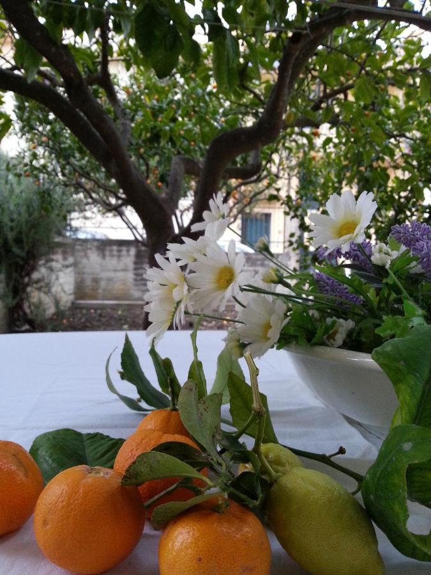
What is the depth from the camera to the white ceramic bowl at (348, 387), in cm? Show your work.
Edges: (286, 348), (395, 411)
Real span parallel to the image plane: about 10.3 cm
Span in pixels = sqrt((395 - 286)^2 + (411 - 348)^2) = 126 px
Focal length: about 460 px
Distance = focal length * real span / span in pixels = 460 * 10.3 / 126 = 37.6 cm
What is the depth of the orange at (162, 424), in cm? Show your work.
Edges: (135, 429), (189, 435)
Real span parallel to the image plane: about 4.3 cm
Span in pixels = sqrt((189 - 135)^2 + (435 - 429)^2) = 54 px
Distance = focal length * real span / span in pixels = 460 * 4.3 / 54 = 36.6 cm
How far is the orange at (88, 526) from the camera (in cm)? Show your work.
Edges: (33, 520), (144, 520)
Real span parallel to the image plane: about 6.0 cm
Span in pixels = 144 - 33 = 111 px
Distance = focal length * real span / span in pixels = 460 * 6.0 / 111 = 24.9 cm
